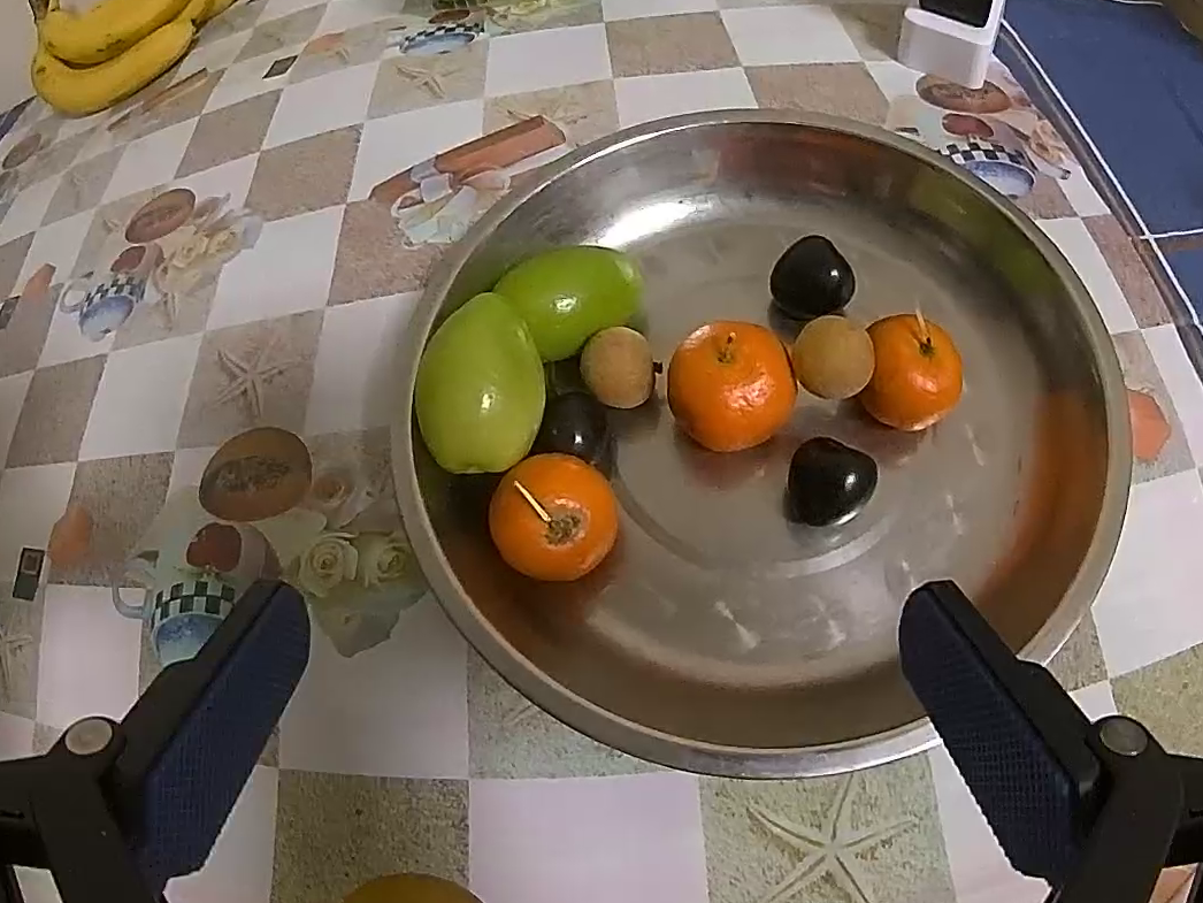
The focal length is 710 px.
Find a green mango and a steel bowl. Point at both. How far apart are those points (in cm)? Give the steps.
Green mango: at (477, 400), depth ≈ 19.7 cm
Steel bowl: at (733, 640), depth ≈ 19.5 cm
Gap across the image ≈ 10.2 cm
Depth gap = 19.7 - 19.5 = 0.2 cm
Straight-line distance = √(gap across the image² + depth gap²) = √(10.2² + 0.2²) = 10.2 cm
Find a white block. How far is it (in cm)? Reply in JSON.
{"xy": [944, 47], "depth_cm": 29.7}
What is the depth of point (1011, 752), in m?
0.067
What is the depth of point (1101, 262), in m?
0.240
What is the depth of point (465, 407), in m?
0.198
